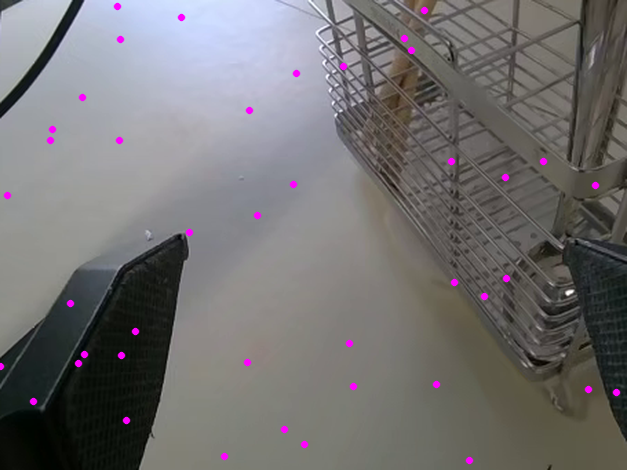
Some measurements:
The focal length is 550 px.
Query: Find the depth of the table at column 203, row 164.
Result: 39.2 centimetres
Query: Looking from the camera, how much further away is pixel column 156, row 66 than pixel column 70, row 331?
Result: 42.6 centimetres
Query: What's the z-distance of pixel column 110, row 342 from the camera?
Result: 6.7 centimetres
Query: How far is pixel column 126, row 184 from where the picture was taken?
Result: 39.4 centimetres
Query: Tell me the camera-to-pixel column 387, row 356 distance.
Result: 26.9 centimetres
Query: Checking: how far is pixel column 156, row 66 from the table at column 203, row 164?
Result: 15.6 centimetres
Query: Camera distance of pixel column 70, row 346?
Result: 6.2 centimetres
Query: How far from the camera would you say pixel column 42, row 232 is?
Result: 37.9 centimetres
